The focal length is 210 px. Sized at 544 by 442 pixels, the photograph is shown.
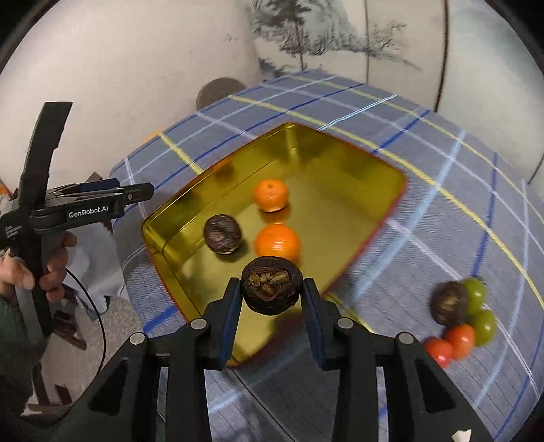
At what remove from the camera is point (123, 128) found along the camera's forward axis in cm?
111.4

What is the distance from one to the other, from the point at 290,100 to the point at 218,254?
39.1cm

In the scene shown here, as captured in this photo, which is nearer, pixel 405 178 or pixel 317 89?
pixel 405 178

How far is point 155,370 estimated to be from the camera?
2.34 inches

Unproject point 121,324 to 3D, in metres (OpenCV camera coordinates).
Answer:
(-0.777, 0.490, 0.811)

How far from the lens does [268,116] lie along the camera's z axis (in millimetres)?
373

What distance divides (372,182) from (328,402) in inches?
9.23

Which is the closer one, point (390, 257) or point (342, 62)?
point (390, 257)

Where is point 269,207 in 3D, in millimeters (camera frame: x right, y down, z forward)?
(0, -24, 222)

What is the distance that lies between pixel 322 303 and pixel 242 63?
1.905 metres

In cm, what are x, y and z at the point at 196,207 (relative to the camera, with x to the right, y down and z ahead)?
(-8.9, -2.8, 24.0)

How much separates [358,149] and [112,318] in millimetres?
1284

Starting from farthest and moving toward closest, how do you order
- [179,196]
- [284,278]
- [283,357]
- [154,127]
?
[154,127] → [179,196] → [283,357] → [284,278]

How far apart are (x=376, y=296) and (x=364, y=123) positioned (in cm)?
30.9

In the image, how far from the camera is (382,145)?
10.85 inches

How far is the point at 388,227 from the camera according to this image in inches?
7.82

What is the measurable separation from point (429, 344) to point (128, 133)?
178.0cm

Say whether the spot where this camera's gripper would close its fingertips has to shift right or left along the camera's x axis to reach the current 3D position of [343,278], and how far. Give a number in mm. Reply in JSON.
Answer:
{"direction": "right", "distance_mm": 66}

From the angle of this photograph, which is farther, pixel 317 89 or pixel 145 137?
pixel 145 137

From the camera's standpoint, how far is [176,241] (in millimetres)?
232

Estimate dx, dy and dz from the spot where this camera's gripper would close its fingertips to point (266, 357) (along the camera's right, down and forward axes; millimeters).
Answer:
(-4, 70, 22)

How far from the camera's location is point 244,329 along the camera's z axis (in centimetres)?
16.8

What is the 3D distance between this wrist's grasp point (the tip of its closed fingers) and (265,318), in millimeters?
58

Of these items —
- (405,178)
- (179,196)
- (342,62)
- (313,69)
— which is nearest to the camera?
(405,178)

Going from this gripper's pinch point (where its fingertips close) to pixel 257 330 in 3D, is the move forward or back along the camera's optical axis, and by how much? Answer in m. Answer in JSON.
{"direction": "forward", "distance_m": 0.036}

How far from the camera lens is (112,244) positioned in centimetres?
85.1

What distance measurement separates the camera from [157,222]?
0.206 metres
